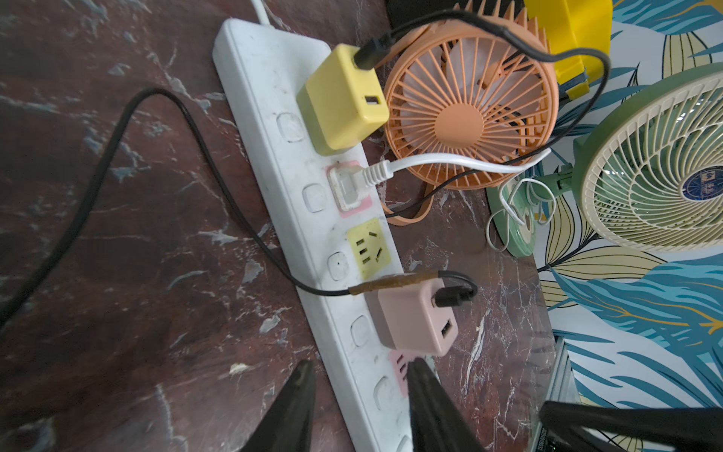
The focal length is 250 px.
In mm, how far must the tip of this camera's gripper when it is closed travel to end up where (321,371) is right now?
89

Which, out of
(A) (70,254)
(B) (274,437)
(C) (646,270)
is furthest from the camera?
(C) (646,270)

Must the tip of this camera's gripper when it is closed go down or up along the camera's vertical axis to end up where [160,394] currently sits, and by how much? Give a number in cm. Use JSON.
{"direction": "down", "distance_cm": 2.2}

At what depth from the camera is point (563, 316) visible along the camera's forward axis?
62.3 centimetres

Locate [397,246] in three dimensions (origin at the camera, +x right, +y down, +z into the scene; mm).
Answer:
(37, 20, 251)

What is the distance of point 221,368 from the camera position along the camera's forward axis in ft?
0.435

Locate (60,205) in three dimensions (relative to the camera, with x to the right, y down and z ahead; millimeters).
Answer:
(-124, -8, 104)

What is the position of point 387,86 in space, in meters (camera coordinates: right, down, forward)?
(0.022, -0.103, 0.202)

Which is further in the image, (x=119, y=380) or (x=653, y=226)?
(x=653, y=226)

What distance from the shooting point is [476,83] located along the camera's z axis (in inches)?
7.41

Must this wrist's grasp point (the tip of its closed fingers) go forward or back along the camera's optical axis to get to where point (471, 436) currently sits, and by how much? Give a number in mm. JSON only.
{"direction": "back", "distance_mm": 35}

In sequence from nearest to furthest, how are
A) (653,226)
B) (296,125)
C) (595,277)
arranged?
(296,125) < (653,226) < (595,277)

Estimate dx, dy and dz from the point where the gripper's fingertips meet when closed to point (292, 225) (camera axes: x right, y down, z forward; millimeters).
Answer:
(-40, -50, 51)

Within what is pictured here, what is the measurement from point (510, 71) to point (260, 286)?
20.4cm

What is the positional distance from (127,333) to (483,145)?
25.4cm

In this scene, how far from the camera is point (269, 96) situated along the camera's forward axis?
0.482ft

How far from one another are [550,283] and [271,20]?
29.52 inches

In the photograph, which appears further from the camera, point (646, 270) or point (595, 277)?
point (595, 277)

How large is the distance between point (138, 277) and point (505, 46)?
0.244 m

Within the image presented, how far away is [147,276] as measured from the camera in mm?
119

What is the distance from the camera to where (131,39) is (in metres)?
0.131

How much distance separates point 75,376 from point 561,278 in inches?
31.24

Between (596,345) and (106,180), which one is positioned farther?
(596,345)

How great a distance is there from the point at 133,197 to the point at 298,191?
0.078 m

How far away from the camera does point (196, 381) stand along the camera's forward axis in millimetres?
124

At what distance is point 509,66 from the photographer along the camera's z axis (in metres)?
0.175

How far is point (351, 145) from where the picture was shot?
161mm
